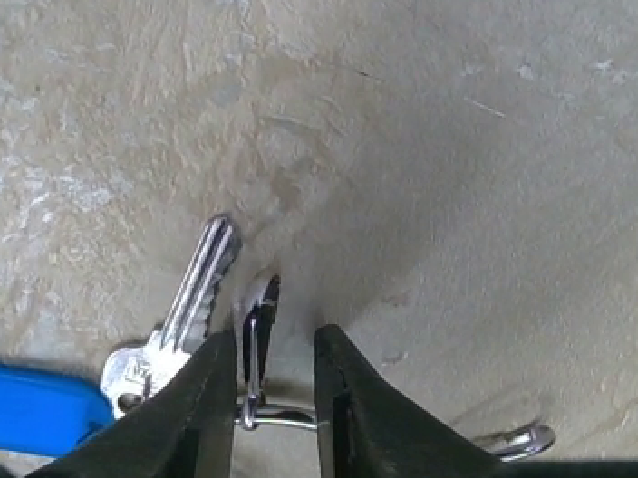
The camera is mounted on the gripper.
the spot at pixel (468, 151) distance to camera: 13.8 centimetres
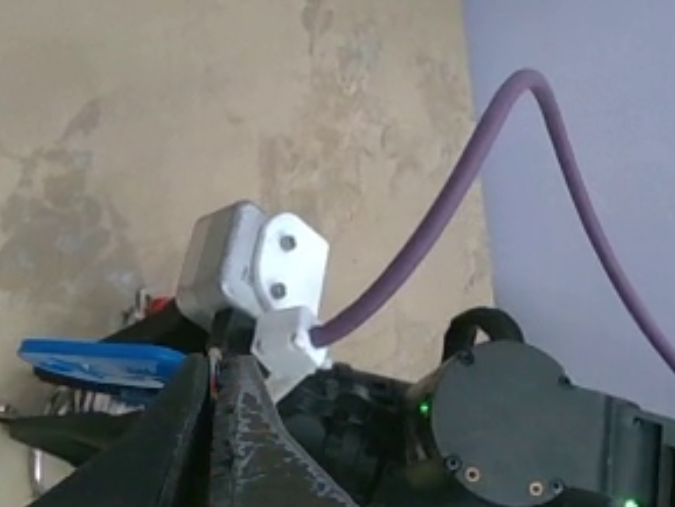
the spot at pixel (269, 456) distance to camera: 9.8 centimetres
